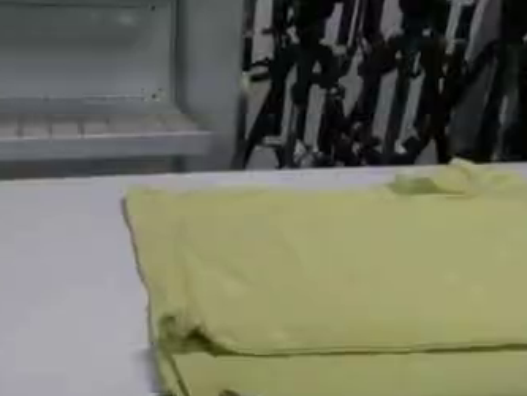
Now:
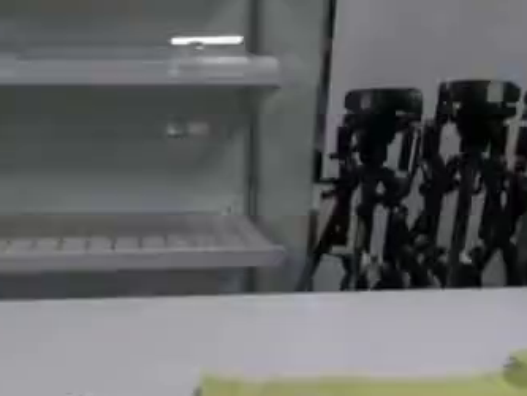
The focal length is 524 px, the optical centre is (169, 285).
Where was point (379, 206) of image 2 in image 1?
[315, 87]
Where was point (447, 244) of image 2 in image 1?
[382, 134]
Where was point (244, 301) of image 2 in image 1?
[160, 181]
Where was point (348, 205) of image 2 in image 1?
[283, 86]
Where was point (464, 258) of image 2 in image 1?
[399, 149]
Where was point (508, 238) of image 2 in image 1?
[443, 128]
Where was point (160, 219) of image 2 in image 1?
[76, 105]
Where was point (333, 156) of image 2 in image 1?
[267, 31]
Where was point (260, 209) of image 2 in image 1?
[187, 96]
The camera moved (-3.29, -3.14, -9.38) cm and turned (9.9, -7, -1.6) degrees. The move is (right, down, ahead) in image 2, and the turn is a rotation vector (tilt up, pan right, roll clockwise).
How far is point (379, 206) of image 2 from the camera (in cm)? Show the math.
In image 1: (315, 87)
Lens distortion: small
Without the rotation = (315, 87) rotated by (-9.9, 7, 1.6) degrees = (382, 184)
Shift in y = 184 - 206 = -22 px
Pixels from centre = 184 - 285 = -101 px
Depth = (focal length * move down - pixels from centre * move ahead) / shift = (524 * (-3.14) - (-101) * (-9.38)) / (-22) = (-1645.36 - 947.38) / (-22) = -2592.74 / (-22) = 117.9 cm
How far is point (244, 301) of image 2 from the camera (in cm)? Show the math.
In image 1: (160, 181)
Lens distortion: small
Without the rotation = (160, 181) rotated by (-9.9, 7, 1.6) degrees = (226, 273)
Shift in y = 273 - 301 = -28 px
Pixels from centre = 273 - 285 = -12 px
Depth = (focal length * move down - pixels from centre * move ahead) / shift = (524 * (-3.14) - (-12) * (-9.38)) / (-28) = (-1645.36 - 112.56) / (-28) = -1757.92 / (-28) = 62.8 cm
